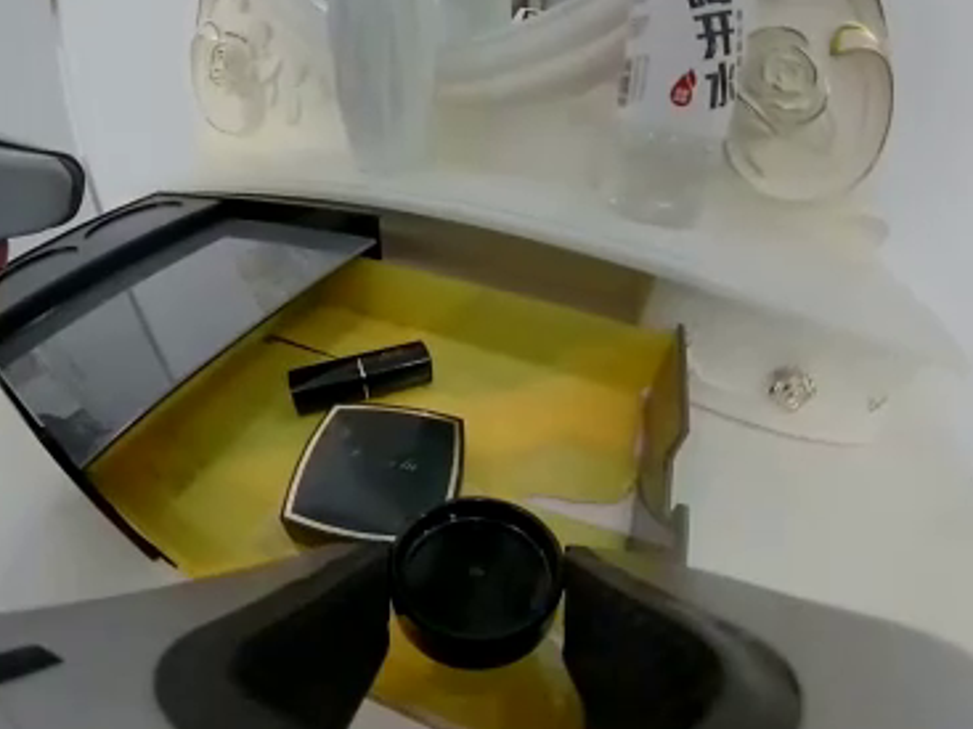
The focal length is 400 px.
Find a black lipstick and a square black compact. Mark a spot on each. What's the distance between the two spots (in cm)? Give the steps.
Black lipstick: pixel (361, 369), depth: about 20.0 cm
Square black compact: pixel (375, 470), depth: about 15.2 cm
Difference in the image plane: about 4.2 cm
Depth difference = 20.0 - 15.2 = 4.8 cm
Straight-line distance = sqrt(difference in the image plane^2 + depth difference^2) = sqrt(4.2^2 + 4.8^2) = 6.4 cm
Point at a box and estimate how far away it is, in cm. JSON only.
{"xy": [542, 361], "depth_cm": 23.7}
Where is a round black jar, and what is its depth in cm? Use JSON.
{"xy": [475, 576], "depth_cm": 9.8}
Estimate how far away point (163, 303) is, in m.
0.180
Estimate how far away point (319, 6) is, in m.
0.277
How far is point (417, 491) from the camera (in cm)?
14.7
